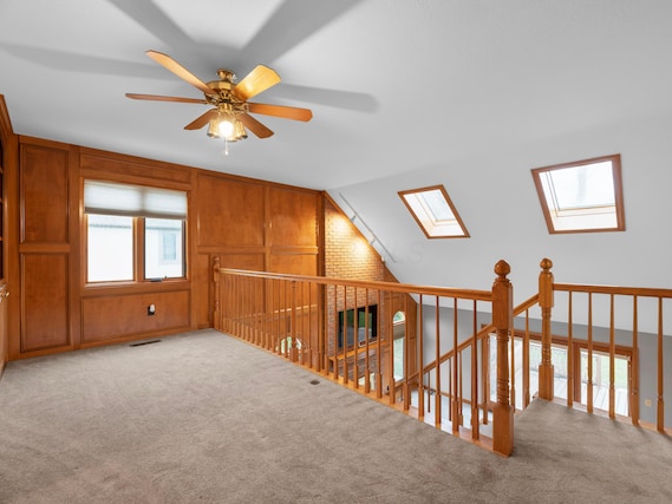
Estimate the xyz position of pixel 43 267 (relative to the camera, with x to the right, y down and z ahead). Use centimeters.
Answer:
(-311, 16, 376)

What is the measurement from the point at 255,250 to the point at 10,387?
10.2 ft

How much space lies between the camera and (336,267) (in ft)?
21.8

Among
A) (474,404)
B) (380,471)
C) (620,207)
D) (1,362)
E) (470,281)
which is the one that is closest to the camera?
(380,471)

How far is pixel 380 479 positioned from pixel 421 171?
3.83 m

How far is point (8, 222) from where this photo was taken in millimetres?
3526

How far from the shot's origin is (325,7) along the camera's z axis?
1.74 meters

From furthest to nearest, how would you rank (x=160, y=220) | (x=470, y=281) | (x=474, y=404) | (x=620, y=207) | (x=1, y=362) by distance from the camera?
(x=470, y=281) → (x=160, y=220) → (x=620, y=207) → (x=1, y=362) → (x=474, y=404)

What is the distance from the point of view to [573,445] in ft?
6.08

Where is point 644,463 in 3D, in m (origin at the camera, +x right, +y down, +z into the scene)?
(1.57, 1.07, 1.68)

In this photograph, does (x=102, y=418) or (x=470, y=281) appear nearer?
(x=102, y=418)

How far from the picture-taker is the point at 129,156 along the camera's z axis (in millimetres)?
4271

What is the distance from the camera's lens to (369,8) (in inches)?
68.1

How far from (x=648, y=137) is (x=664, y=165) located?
398 mm

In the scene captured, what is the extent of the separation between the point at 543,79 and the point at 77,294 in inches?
193

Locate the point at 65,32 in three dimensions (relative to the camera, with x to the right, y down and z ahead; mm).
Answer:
(-1516, -1235, 1980)

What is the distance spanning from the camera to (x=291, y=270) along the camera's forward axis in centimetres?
595

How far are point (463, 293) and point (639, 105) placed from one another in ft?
7.33

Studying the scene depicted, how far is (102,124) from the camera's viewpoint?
3.35 meters

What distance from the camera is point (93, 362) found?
346 centimetres

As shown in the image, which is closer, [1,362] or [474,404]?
[474,404]

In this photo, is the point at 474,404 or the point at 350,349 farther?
the point at 350,349

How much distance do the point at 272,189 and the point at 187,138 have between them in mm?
2037
